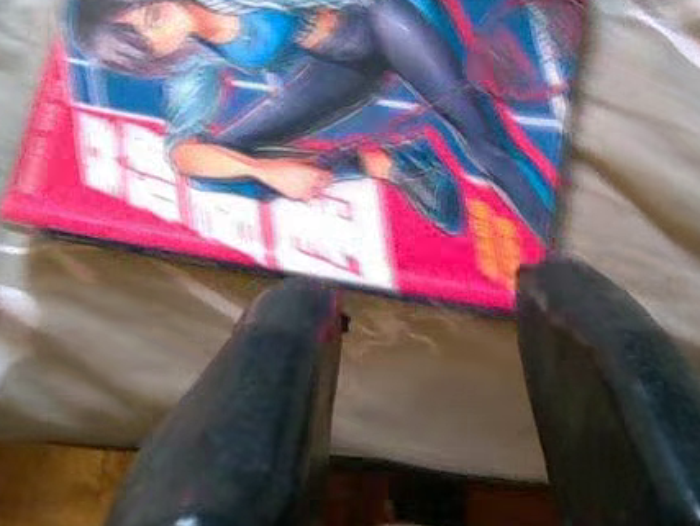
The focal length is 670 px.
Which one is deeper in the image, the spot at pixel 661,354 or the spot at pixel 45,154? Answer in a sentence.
In terms of distance to the camera, between the spot at pixel 45,154 and the spot at pixel 661,354 the larger belongs to the spot at pixel 45,154.
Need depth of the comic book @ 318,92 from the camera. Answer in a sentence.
In this image, the depth of the comic book @ 318,92 is roughly 257 millimeters.
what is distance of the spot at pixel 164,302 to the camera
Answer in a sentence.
The depth of the spot at pixel 164,302 is 266 millimeters.
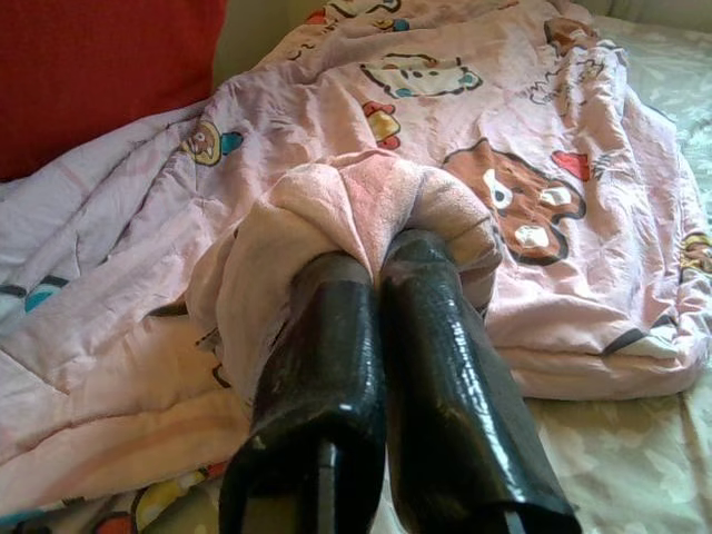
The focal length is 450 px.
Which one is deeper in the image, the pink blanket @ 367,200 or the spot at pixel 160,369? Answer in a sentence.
In terms of distance to the camera, between the spot at pixel 160,369 and the pink blanket @ 367,200 the larger belongs to the spot at pixel 160,369.
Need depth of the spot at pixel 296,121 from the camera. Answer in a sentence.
In this image, the depth of the spot at pixel 296,121 is roughly 644 millimeters.
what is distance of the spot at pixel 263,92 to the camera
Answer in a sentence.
The depth of the spot at pixel 263,92 is 676 millimeters.
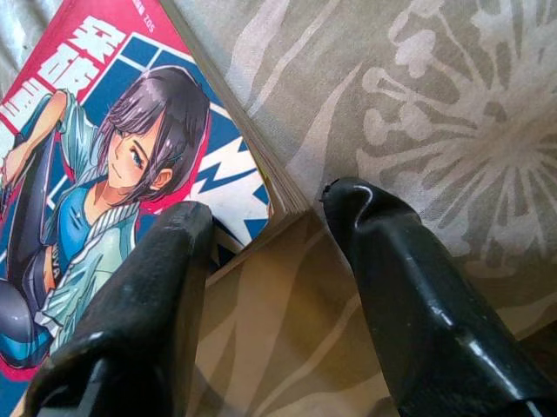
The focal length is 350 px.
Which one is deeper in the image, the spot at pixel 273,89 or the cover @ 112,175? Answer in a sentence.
In terms of distance to the camera, between the cover @ 112,175 and the spot at pixel 273,89 the larger belongs to the cover @ 112,175.
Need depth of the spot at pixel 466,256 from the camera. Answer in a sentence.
In this image, the depth of the spot at pixel 466,256 is roughly 90 millimeters.
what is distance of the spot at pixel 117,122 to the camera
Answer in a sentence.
The depth of the spot at pixel 117,122 is 136 millimeters.
